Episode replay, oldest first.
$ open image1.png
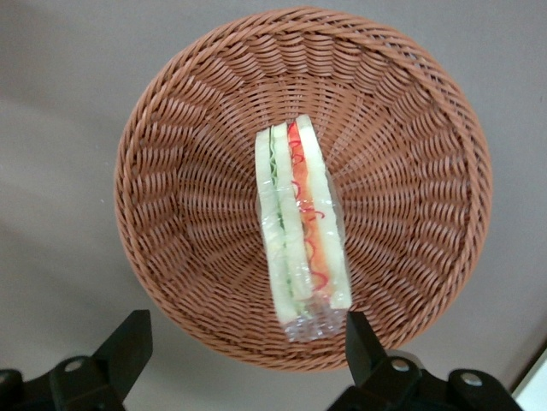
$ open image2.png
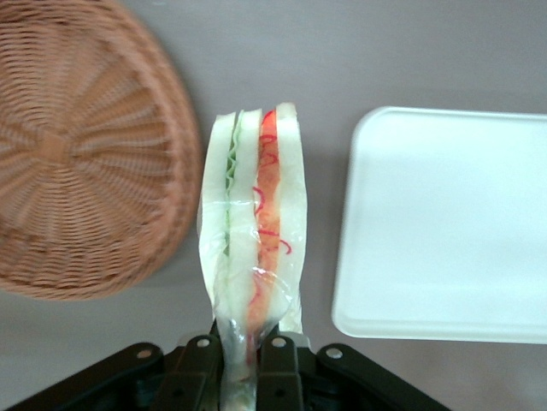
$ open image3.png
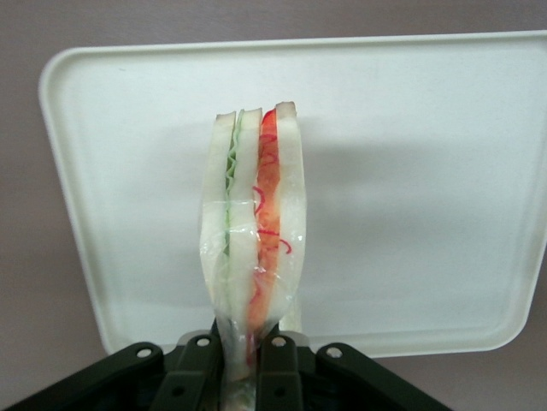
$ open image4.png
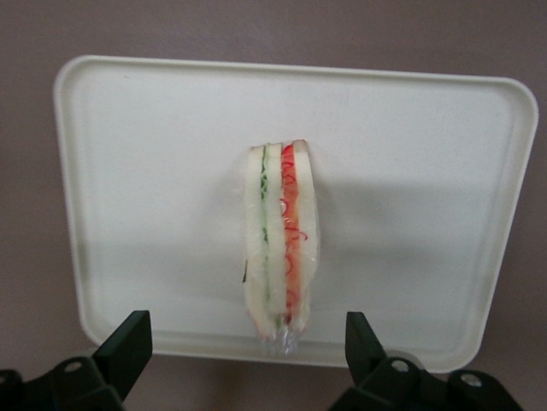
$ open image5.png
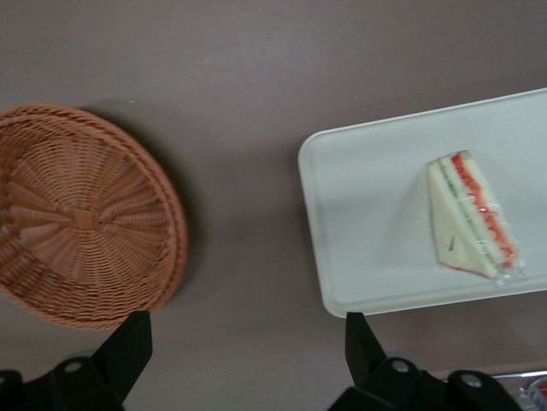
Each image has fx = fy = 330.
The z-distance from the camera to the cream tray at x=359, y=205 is 42.8 cm.
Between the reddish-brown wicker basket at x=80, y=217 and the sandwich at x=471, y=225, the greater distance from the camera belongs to the reddish-brown wicker basket.
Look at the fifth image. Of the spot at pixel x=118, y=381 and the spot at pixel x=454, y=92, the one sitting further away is the spot at pixel x=454, y=92.
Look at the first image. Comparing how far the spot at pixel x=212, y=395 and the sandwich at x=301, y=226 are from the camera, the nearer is the sandwich at x=301, y=226.
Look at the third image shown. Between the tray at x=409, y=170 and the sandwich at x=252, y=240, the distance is 17.2 cm.
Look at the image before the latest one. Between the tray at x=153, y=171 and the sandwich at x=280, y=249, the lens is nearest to the sandwich.
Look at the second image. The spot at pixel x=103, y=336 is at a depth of 41.1 cm.
